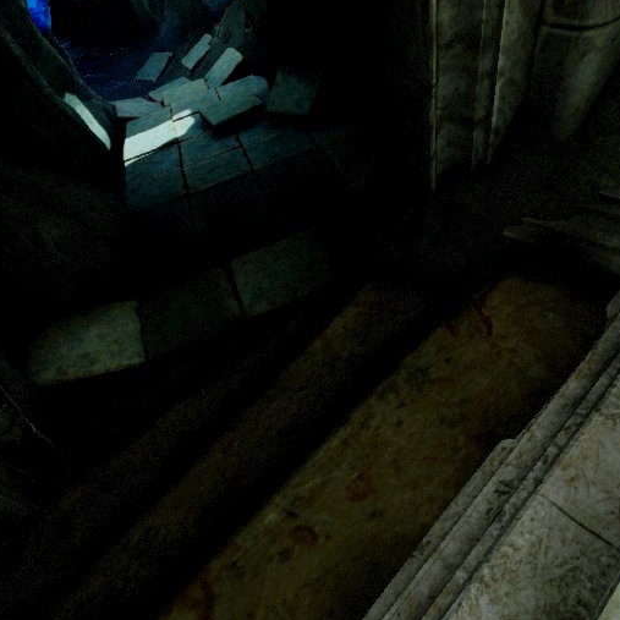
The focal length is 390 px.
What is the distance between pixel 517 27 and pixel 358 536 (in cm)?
175

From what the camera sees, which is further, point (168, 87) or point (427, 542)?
point (168, 87)

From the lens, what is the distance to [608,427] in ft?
3.49

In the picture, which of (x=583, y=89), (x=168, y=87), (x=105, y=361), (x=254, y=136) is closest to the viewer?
(x=583, y=89)

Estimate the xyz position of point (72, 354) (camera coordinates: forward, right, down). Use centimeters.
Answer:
(292, -173, 34)

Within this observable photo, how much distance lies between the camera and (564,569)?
0.88m

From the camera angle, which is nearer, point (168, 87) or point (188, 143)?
point (188, 143)

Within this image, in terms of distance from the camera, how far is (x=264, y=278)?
10.5 ft

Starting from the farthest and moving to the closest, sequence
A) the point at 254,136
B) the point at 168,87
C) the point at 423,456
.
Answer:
the point at 168,87 → the point at 254,136 → the point at 423,456

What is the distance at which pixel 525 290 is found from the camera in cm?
162

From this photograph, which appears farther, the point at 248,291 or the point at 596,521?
the point at 248,291

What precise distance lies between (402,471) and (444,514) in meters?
0.18

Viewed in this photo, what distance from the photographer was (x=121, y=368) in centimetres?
287

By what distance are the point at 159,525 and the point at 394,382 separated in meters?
1.09

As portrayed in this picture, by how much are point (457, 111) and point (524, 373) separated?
1057 mm

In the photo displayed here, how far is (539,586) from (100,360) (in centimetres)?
291

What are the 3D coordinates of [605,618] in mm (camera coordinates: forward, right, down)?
(825, 687, 715)

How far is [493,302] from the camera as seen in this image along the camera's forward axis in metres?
1.62

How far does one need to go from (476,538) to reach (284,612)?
0.60 meters

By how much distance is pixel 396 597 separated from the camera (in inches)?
40.5

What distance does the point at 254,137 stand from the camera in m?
5.36

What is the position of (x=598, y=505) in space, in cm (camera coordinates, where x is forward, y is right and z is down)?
(94, 75, 51)

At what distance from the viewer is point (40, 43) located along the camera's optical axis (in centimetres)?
553
